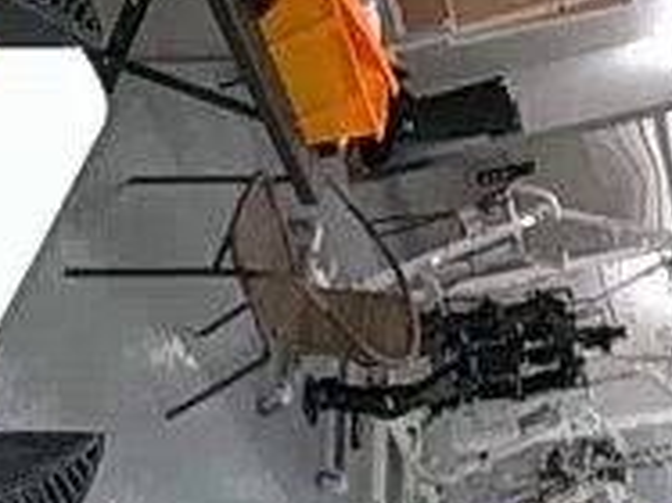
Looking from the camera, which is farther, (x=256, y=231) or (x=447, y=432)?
(x=447, y=432)

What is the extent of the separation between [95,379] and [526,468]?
142.26 inches

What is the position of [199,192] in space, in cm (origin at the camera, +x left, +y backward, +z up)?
(49.1, -286.1, 21.7)

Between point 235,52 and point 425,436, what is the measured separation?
412.1 centimetres

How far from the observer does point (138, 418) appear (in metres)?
2.209

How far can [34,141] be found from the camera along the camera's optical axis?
0.691 meters

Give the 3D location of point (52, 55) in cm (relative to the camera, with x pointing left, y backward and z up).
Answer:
(27.0, -75.2, 18.7)

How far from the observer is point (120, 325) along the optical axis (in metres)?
2.220

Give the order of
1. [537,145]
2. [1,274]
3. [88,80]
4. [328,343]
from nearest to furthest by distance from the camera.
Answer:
[1,274]
[88,80]
[328,343]
[537,145]

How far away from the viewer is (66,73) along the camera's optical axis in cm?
76.4

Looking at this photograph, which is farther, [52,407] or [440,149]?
[440,149]

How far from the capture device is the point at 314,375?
3.582 m

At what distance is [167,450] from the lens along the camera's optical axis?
7.576 ft

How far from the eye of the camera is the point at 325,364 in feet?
12.317

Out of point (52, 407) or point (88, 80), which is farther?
point (52, 407)

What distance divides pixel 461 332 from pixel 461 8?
150.3 centimetres

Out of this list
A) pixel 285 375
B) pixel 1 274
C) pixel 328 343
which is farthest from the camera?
pixel 285 375

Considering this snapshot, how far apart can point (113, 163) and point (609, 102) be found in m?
3.433

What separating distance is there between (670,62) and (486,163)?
50.43 inches

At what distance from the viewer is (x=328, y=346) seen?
2075 millimetres

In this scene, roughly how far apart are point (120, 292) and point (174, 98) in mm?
884

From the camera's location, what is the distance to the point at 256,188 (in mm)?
2111

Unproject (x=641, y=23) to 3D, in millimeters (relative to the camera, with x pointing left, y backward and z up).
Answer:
(-1888, -4685, 1412)
